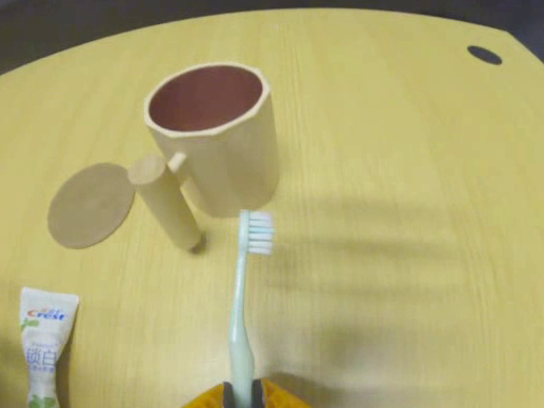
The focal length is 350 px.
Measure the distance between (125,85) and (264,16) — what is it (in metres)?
0.242

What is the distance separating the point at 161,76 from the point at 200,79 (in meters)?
0.193

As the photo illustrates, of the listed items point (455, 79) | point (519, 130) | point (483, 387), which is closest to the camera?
point (483, 387)

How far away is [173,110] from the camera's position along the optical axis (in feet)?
0.702

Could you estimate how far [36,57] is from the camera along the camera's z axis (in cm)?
49.2

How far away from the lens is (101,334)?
0.671ft

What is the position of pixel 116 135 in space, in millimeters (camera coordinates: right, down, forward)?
(-155, -84, 315)

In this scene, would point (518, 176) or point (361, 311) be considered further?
point (518, 176)

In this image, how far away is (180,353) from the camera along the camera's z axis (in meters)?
0.196

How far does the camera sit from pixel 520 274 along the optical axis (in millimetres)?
202

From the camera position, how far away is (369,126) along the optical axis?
29.0 cm

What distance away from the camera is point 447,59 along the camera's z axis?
1.166 ft

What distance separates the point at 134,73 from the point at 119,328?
13.69 inches

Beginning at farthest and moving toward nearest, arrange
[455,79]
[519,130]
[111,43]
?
[111,43] > [455,79] > [519,130]

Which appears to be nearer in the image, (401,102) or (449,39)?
(401,102)

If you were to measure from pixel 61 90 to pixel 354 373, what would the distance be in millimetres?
509

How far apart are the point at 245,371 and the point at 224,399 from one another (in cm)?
1.9

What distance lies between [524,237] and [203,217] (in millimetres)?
259

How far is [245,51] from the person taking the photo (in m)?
0.381

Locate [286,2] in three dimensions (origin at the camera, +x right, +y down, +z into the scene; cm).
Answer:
(3.0, -36.1, 44.5)

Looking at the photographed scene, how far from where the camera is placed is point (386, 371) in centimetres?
17.8

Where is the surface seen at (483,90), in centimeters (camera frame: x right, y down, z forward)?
(24.4, -15.7, 31.8)

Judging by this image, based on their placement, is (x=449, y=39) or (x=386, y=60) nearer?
(x=386, y=60)
